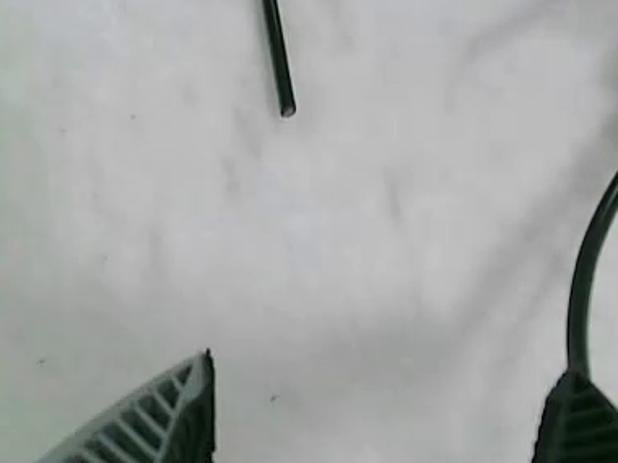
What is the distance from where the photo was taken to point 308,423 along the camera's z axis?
157 mm

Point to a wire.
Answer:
(610, 205)

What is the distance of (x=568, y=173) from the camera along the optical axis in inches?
6.07

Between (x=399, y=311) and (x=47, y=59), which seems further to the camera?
(x=47, y=59)

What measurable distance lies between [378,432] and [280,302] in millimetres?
34

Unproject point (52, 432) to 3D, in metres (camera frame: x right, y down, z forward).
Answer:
(-0.059, 0.047, 0.167)

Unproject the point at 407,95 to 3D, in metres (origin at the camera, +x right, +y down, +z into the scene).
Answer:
(0.021, -0.030, 0.162)

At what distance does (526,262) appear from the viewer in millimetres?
153

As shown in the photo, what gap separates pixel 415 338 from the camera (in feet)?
0.510

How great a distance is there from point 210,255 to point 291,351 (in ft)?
0.093

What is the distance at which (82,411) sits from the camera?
0.166 m

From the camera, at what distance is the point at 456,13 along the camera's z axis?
0.531 feet

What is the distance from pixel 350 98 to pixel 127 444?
0.094 metres

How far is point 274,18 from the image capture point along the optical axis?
16.5 cm

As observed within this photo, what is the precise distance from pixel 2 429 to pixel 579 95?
148 millimetres

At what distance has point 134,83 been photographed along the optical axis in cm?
17.3

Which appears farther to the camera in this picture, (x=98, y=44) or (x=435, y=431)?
(x=98, y=44)
